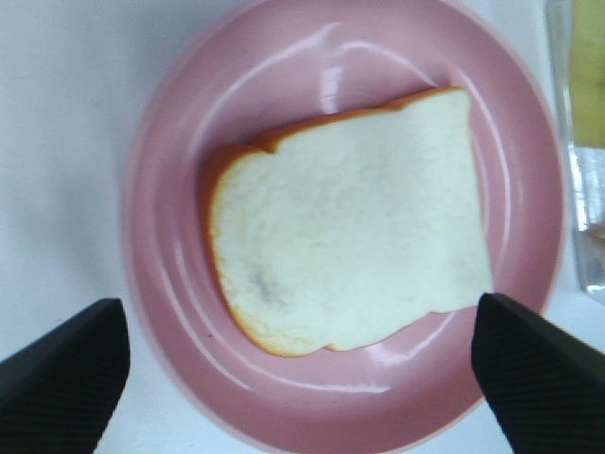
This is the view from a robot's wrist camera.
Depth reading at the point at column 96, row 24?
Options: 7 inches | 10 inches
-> 7 inches
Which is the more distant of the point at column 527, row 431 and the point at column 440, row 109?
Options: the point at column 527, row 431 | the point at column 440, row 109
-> the point at column 440, row 109
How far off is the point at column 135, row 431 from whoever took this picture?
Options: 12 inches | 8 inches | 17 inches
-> 8 inches
